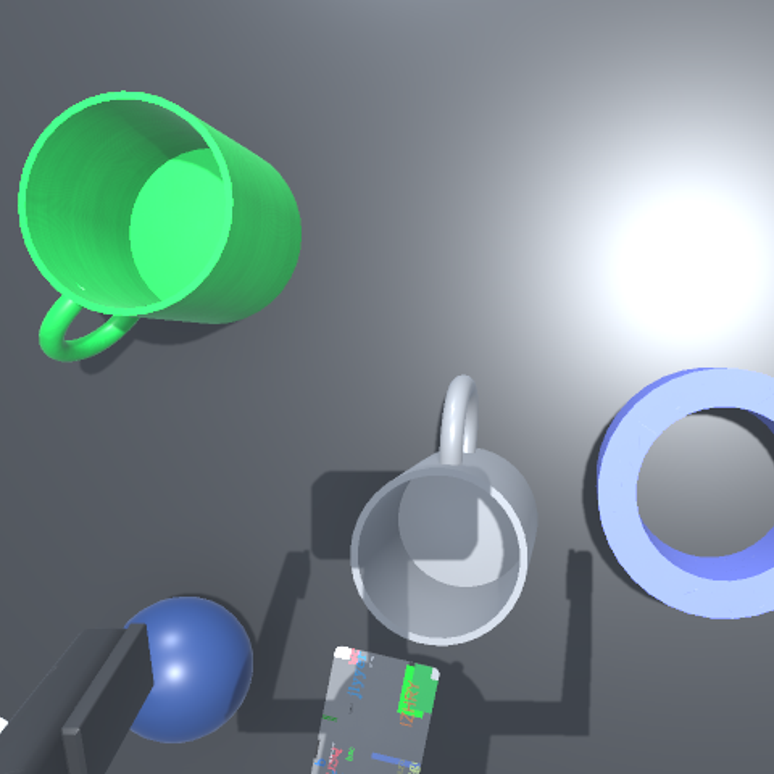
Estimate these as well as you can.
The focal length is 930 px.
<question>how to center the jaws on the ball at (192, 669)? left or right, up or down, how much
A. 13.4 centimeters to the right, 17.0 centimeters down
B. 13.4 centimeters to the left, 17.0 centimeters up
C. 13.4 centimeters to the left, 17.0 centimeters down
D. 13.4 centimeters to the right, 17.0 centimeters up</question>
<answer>C.</answer>
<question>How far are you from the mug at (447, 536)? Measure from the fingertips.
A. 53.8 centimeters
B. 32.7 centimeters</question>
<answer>B.</answer>
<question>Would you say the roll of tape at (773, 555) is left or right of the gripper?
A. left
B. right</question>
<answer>B.</answer>
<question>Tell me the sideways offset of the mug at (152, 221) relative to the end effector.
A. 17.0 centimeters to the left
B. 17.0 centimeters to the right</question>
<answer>A.</answer>
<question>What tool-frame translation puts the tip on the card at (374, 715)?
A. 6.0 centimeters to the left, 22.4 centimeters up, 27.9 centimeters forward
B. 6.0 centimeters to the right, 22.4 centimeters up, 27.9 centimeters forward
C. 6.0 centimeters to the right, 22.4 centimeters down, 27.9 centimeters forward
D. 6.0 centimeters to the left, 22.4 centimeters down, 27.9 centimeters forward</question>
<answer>D.</answer>
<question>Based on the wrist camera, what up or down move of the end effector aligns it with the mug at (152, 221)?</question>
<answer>1.3 centimeters up</answer>
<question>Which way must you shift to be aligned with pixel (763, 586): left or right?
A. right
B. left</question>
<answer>A.</answer>
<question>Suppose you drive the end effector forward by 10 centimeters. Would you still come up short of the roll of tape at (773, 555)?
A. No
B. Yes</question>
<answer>B.</answer>
